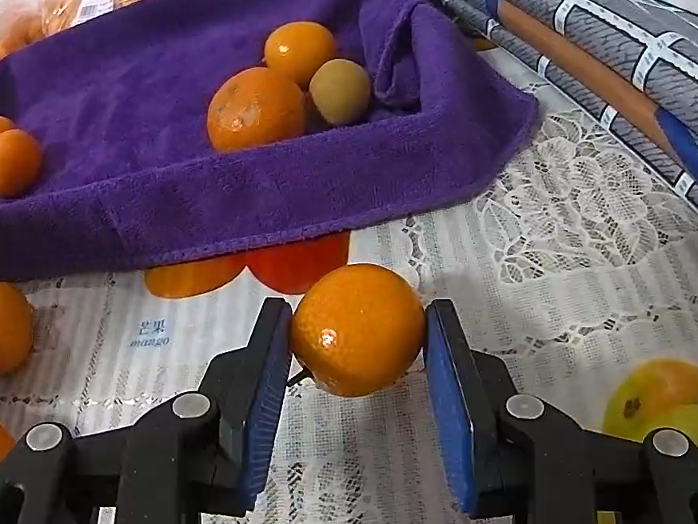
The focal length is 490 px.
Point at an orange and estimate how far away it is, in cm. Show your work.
Position in the image: (356, 329)
Endpoints: (307, 372), (411, 287)
Span in the image = √((411 - 307)² + (372 - 287)²) = 134 px
Actual span ≈ 3.1 cm
Depth = focal length × actual span / span in the image = 490 × 3.1 / 134 = 11.3 cm
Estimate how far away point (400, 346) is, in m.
0.106
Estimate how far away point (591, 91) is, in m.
0.181
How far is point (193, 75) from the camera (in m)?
0.272
